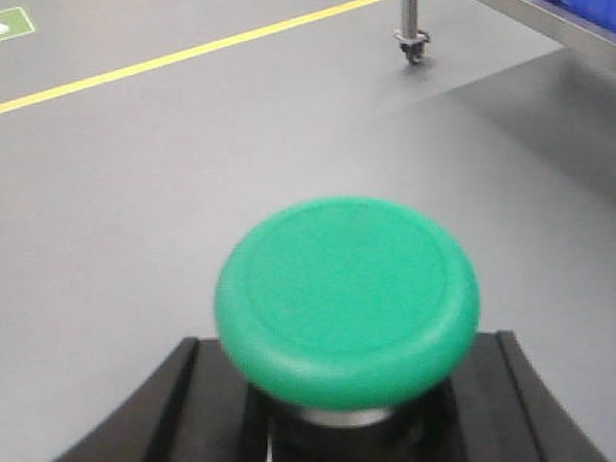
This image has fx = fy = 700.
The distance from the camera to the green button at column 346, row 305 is 4 inches.
